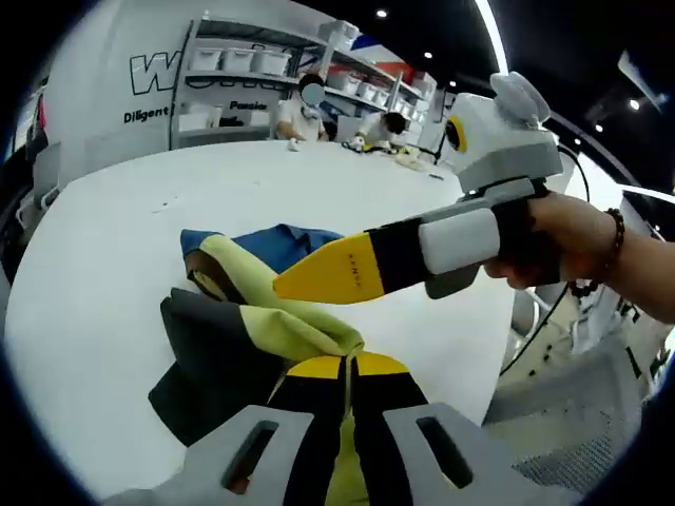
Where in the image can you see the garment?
(276, 316)

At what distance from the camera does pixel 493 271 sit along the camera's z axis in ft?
0.413

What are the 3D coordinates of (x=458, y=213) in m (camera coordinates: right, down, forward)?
(0.056, -0.019, 0.098)

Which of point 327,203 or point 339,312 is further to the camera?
point 327,203

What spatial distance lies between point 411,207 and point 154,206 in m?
0.640

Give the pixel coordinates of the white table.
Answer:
[95,264]

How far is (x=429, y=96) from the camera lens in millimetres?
3836

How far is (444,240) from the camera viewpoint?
0.325ft

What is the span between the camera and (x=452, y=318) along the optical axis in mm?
274

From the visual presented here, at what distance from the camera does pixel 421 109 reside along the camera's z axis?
3892 mm

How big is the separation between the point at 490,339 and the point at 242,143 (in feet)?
3.616

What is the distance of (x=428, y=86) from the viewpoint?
3.557m

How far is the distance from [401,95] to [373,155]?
10.863 ft

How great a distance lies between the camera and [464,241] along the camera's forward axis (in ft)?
0.315

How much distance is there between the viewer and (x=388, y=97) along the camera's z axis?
2944 millimetres

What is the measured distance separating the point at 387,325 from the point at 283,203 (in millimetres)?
315

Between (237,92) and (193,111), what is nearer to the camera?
(193,111)

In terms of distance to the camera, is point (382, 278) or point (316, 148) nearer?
point (382, 278)

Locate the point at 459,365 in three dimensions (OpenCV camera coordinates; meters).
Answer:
(0.136, 0.131, 0.211)
